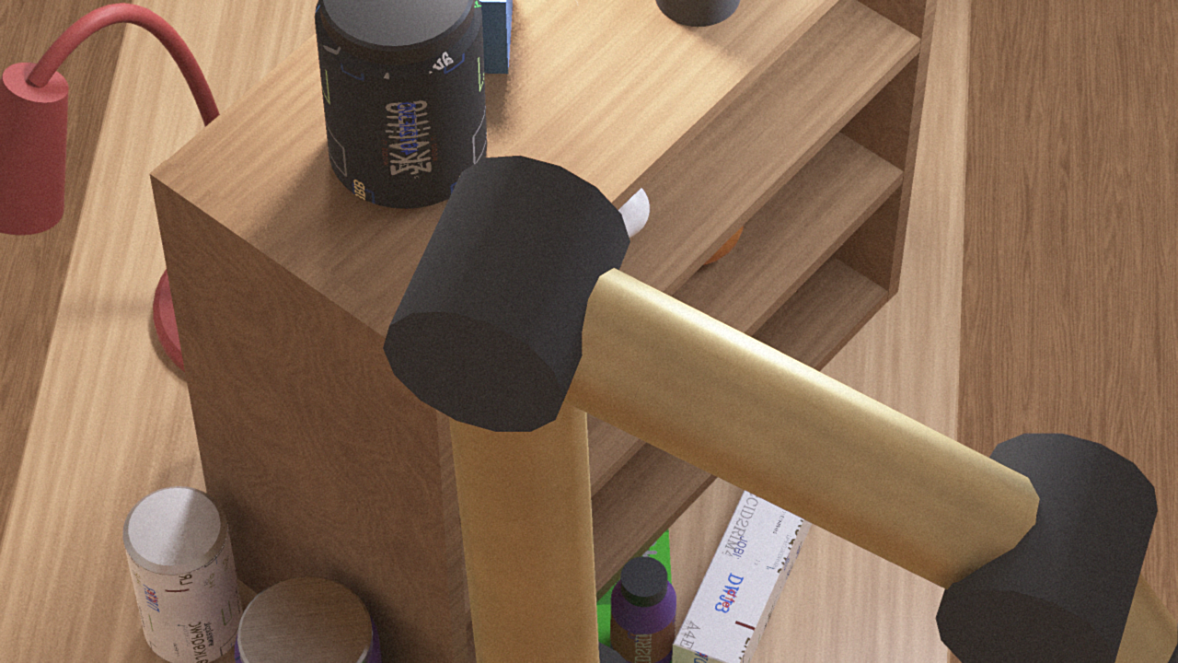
Query: Does the camera see the can at (183, 575) at a greater distance than the surface at (993, 116)? Answer yes or no.
Result: no
Query: Tell me the distance from the viewpoint to the bottle at (643, 612).
Result: 2.01 m
Query: How much farther into the scene does the surface at (976, 175) lie than the surface at (300, 629)?
Result: 1.53 m
